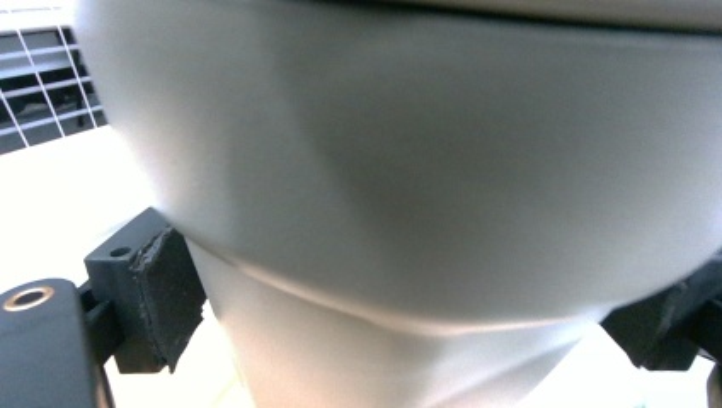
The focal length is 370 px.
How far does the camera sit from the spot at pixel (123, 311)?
0.070 m
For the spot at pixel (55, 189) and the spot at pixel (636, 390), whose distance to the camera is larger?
The spot at pixel (55, 189)
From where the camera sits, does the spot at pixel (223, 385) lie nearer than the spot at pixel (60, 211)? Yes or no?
Yes
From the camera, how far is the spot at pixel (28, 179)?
0.364 m
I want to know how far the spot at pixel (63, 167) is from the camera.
0.387 m
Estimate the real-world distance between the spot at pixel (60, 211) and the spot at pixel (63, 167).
0.083 m
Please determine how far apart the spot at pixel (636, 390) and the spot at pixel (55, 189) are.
0.515 m
